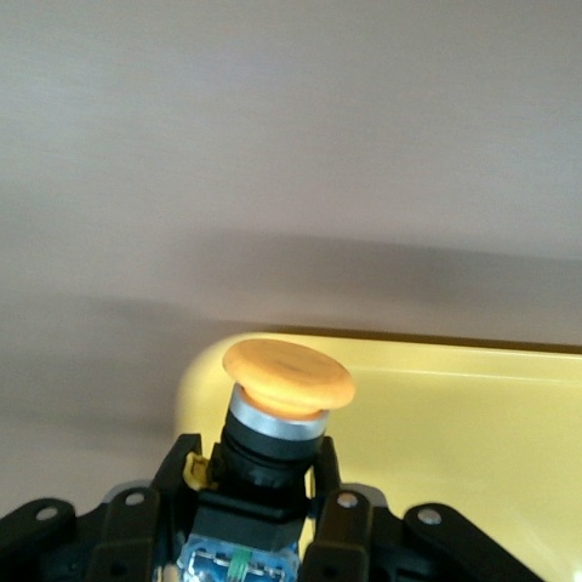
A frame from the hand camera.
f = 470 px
The span of the yellow-capped button from edge to edge is 39 mm.
